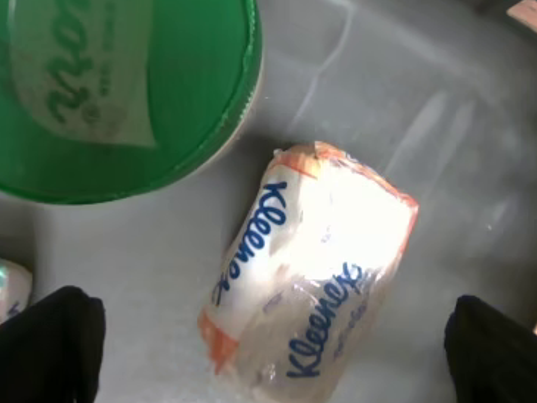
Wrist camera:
Getting the TCP in line with the green-lidded jar takes 1.4 inches left and 2.1 inches up.
The green-lidded jar lies ahead of the gripper tips, along the gripper axis, by 0.6 inches.
